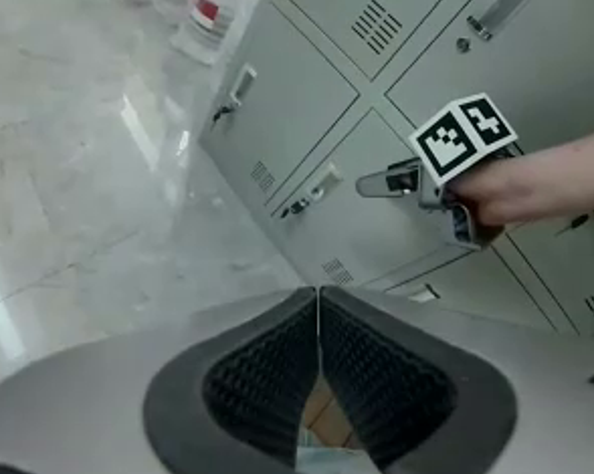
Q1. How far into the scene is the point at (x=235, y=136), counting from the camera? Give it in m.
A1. 0.712 m

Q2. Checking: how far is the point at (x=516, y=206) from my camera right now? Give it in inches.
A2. 10.8 in

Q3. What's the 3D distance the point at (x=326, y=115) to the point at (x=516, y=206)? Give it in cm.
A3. 35.8 cm

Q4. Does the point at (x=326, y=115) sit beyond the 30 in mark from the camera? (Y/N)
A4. N

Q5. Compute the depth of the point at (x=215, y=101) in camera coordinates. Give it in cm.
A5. 69.6 cm

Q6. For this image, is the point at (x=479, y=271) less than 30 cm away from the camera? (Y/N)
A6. N

